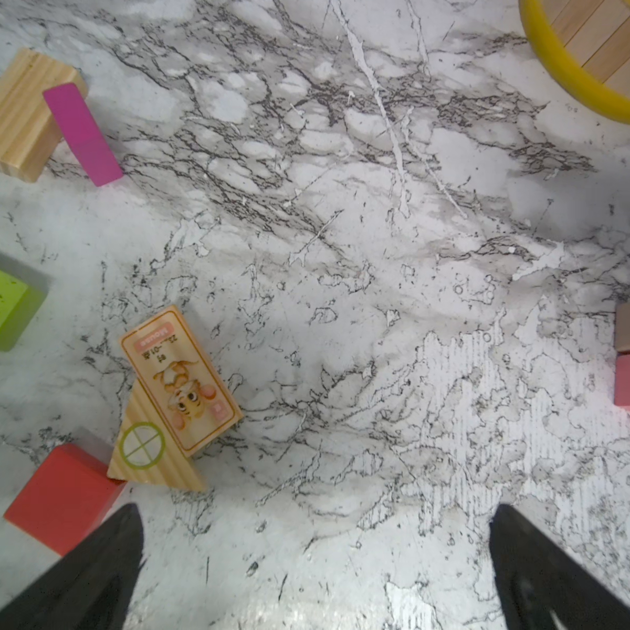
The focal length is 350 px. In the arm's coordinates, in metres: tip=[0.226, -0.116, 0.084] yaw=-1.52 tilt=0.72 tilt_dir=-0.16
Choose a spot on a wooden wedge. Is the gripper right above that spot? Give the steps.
Wooden wedge: at (150, 453)
Going straight down, the gripper lands at: (279, 475)
Offset right in the picture ≈ -0.057 m
Offset up in the picture ≈ 0.012 m
Picture right, in the arm's axes = (cos(yaw), sin(yaw)) = (cos(-1.52), sin(-1.52)) = (0.051, -0.999)
Picture up, in the arm's axes = (-sin(yaw), cos(yaw)) = (0.999, 0.051)
Move = offset right × picture right + offset up × picture up = -0.057 × (0.051, -0.999) + 0.012 × (0.999, 0.051) = (0.009, 0.058) m
Target = tip + move = (0.226, -0.116) + (0.009, 0.058) = (0.235, -0.058) m
Distance to move = √(0.009² + 0.058²) = 0.059 m
Lined up (within 0.02 m)? 0.059 ≥ 0.02, so no
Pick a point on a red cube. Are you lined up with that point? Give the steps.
Red cube: at (62, 496)
Going straight down, the gripper lands at: (279, 475)
Offset right in the picture ≈ -0.090 m
Offset up in the picture ≈ -0.002 m
Picture right, in the arm's axes = (cos(yaw), sin(yaw)) = (cos(-1.52), sin(-1.52)) = (0.051, -0.999)
Picture up, in the arm's axes = (-sin(yaw), cos(yaw)) = (0.999, 0.051)
Move = offset right × picture right + offset up × picture up = -0.090 × (0.051, -0.999) + (-0.002) × (0.999, 0.051) = (-0.007, 0.090) m
Target = tip + move = (0.226, -0.116) + (-0.007, 0.090) = (0.219, -0.026) m
Distance to move = √((-0.007)² + 0.090²) = 0.090 m
Lined up (within 0.02 m)? 0.090 ≥ 0.02, so no
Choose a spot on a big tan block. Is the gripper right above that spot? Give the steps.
Big tan block: at (13, 114)
Going straight down, the gripper lands at: (279, 475)
Offset right in the picture ≈ -0.134 m
Offset up in the picture ≈ 0.162 m
Picture right, in the arm's axes = (cos(yaw), sin(yaw)) = (cos(-1.52), sin(-1.52)) = (0.051, -0.999)
Picture up, in the arm's axes = (-sin(yaw), cos(yaw)) = (0.999, 0.051)
Move = offset right × picture right + offset up × picture up = -0.134 × (0.051, -0.999) + 0.162 × (0.999, 0.051) = (0.155, 0.142) m
Target = tip + move = (0.226, -0.116) + (0.155, 0.142) = (0.381, 0.026) m
Distance to move = √(0.155² + 0.142²) = 0.210 m
Lined up (within 0.02 m)? 0.210 ≥ 0.02, so no
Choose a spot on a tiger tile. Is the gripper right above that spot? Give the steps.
Tiger tile: at (180, 379)
Going straight down, the gripper lands at: (279, 475)
Offset right in the picture ≈ -0.047 m
Offset up in the picture ≈ 0.041 m
Picture right, in the arm's axes = (cos(yaw), sin(yaw)) = (cos(-1.52), sin(-1.52)) = (0.051, -0.999)
Picture up, in the arm's axes = (-sin(yaw), cos(yaw)) = (0.999, 0.051)
Move = offset right × picture right + offset up × picture up = -0.047 × (0.051, -0.999) + 0.041 × (0.999, 0.051) = (0.039, 0.049) m
Target = tip + move = (0.226, -0.116) + (0.039, 0.049) = (0.265, -0.067) m
Distance to move = √(0.039² + 0.049²) = 0.063 m
Lined up (within 0.02 m)? 0.063 ≥ 0.02, so no
